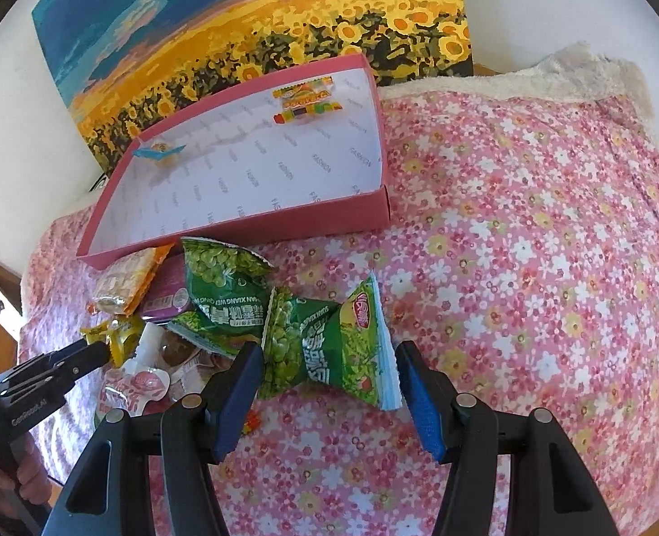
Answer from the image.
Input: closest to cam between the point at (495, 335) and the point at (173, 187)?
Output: the point at (495, 335)
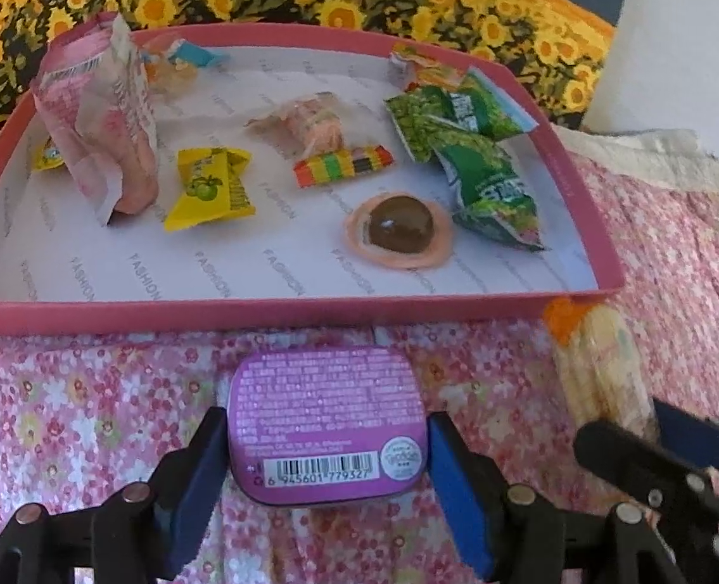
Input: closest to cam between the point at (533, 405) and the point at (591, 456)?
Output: the point at (591, 456)
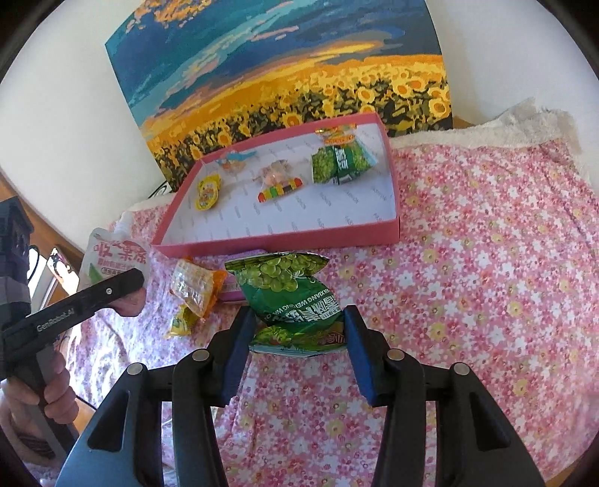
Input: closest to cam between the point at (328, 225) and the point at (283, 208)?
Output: the point at (328, 225)
